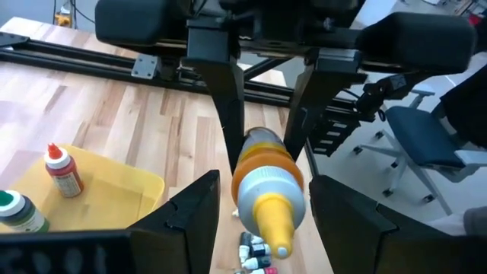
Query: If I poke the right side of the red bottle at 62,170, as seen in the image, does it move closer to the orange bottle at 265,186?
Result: no
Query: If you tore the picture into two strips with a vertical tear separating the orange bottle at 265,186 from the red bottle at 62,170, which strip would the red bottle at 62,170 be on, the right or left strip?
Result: left
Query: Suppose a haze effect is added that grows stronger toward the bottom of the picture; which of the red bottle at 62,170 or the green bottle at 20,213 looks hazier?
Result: the green bottle
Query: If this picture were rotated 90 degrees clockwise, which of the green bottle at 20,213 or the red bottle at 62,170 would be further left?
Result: the green bottle
